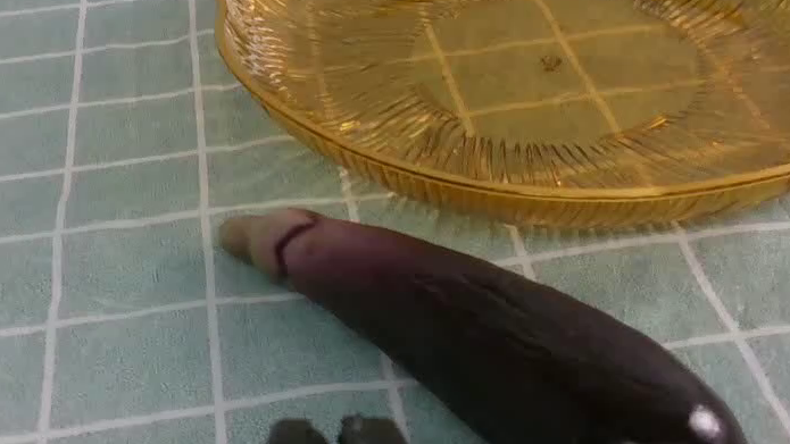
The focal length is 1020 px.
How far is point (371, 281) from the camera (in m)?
0.266
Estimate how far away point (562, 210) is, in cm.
28.9
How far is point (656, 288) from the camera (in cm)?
29.5
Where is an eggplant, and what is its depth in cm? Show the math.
Location: (571, 391)
Edges: (453, 412), (550, 287)
Span in pixels = √((550 - 453)² + (412 - 287)²) = 158 px
Physical span ≈ 3.8 cm
Distance = focal length · physical span / span in pixels = 1020 · 3.8 / 158 = 24.5 cm
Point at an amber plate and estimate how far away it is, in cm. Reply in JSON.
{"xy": [591, 27], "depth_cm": 39.9}
